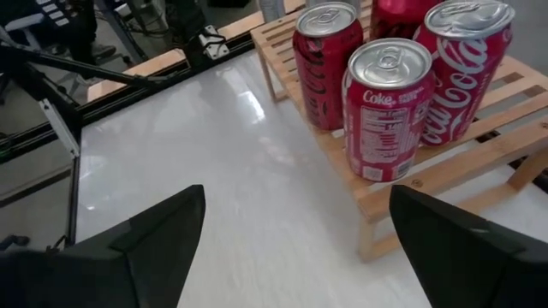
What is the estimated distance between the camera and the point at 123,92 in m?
0.77

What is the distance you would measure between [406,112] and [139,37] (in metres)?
2.73

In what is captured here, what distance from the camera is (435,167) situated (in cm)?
27.4

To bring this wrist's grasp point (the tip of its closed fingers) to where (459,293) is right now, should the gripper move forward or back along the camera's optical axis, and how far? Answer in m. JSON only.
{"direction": "back", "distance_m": 0.035}

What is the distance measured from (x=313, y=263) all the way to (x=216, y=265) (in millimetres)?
153

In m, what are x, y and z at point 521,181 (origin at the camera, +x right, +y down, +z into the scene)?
(0.351, 0.039, 0.393)

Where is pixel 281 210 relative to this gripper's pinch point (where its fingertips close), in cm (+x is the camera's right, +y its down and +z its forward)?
(0.3, 7.5, 36.3)

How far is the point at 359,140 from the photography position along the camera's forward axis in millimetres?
229

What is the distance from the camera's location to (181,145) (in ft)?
2.04

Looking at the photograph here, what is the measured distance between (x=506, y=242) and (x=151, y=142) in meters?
0.68

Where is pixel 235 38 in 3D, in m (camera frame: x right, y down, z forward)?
(-0.110, -0.333, 0.805)

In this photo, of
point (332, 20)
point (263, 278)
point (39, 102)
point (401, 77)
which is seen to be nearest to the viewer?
point (401, 77)

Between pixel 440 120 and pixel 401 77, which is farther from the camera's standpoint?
pixel 440 120

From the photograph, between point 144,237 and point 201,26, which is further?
point 201,26

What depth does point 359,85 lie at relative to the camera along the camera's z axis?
19.3 cm

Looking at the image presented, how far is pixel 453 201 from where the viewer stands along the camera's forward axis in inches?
16.39

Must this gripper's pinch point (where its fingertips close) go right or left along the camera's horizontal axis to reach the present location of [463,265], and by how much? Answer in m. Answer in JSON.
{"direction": "right", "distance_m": 0.039}

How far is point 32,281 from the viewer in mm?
38

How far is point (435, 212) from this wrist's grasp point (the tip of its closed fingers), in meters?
0.05

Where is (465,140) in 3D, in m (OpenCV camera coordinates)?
(0.193, -0.014, 0.280)

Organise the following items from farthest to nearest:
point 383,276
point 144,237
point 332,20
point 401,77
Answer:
1. point 383,276
2. point 332,20
3. point 401,77
4. point 144,237

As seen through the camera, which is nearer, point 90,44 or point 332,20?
point 332,20

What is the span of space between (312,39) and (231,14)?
221.1 cm

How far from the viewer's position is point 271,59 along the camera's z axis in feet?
1.45

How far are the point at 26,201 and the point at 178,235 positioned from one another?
2.47 m

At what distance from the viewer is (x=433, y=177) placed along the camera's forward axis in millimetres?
269

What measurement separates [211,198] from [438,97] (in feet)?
1.33
